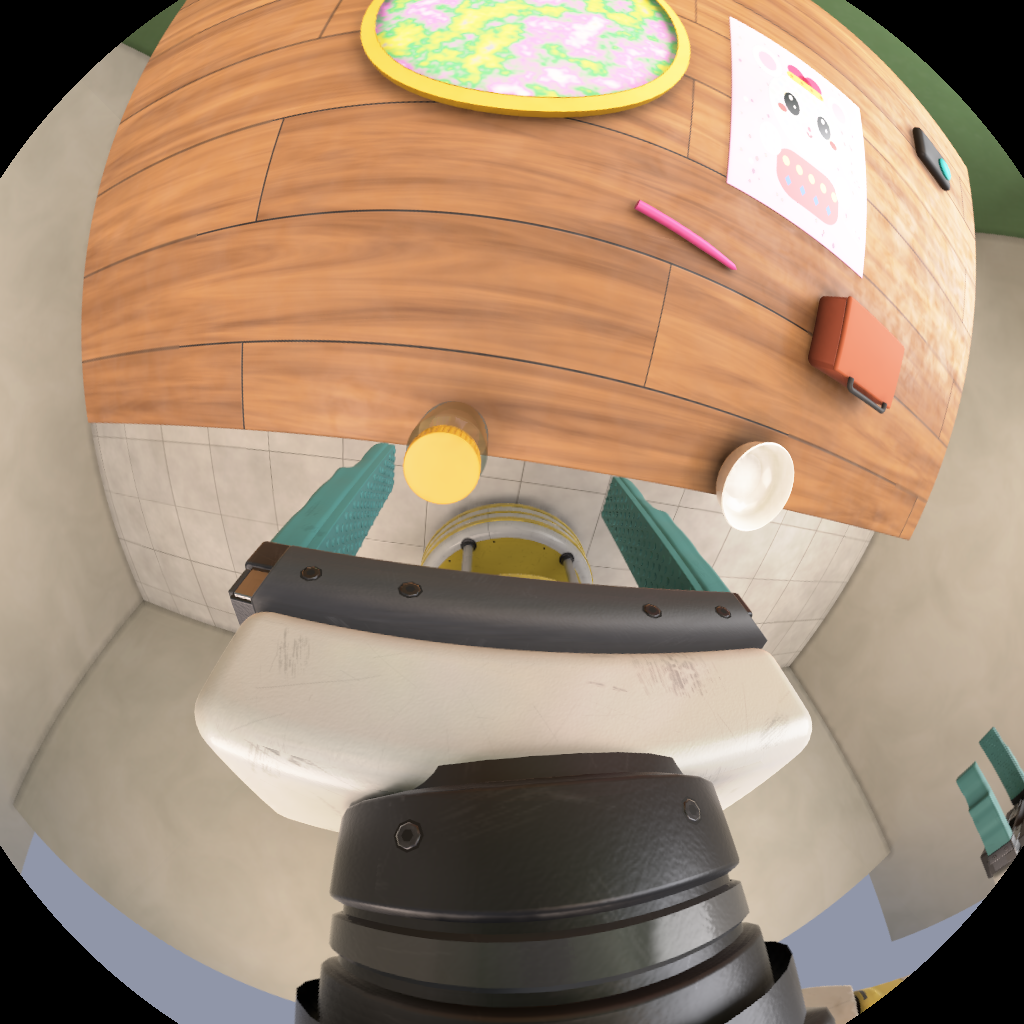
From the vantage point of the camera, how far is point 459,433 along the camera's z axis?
0.279 metres

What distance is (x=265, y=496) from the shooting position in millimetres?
1171

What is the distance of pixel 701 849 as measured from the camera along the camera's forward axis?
24mm

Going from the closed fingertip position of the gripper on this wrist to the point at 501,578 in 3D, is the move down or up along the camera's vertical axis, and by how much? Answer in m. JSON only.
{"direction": "down", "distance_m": 0.029}

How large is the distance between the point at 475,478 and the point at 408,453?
0.056 meters

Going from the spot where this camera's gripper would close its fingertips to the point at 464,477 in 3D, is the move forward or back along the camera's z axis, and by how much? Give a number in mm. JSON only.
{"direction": "forward", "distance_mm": 100}

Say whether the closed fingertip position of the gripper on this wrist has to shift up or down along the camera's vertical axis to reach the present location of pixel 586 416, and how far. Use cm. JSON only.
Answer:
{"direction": "up", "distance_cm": 8.3}

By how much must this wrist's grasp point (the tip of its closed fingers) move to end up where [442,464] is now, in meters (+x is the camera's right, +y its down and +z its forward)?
(-0.049, -0.021, 0.094)

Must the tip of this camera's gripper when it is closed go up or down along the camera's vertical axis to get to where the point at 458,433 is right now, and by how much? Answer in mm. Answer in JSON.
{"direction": "up", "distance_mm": 45}

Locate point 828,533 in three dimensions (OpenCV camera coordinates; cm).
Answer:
(162.9, 11.1, 140.2)

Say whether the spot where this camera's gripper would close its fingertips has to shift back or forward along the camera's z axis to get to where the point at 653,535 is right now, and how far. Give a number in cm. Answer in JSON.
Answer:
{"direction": "back", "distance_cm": 5.0}

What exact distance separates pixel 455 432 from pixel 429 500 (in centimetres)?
6.0

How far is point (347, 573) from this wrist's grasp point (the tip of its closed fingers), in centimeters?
12.4

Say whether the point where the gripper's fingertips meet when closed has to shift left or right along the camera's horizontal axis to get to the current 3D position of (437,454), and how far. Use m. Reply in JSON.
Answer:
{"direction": "left", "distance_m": 0.052}

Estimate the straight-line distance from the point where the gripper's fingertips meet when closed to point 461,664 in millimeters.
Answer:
138

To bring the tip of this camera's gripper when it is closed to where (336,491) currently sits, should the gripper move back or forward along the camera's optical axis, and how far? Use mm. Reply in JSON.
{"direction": "back", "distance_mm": 67}

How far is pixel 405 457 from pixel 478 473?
2.30 inches

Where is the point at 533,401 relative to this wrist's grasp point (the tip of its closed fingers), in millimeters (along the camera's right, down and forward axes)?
(26, -95, 174)

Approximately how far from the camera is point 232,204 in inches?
8.62

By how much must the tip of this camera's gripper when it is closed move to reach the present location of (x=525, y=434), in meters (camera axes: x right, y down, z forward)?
(0.018, -0.064, 0.190)
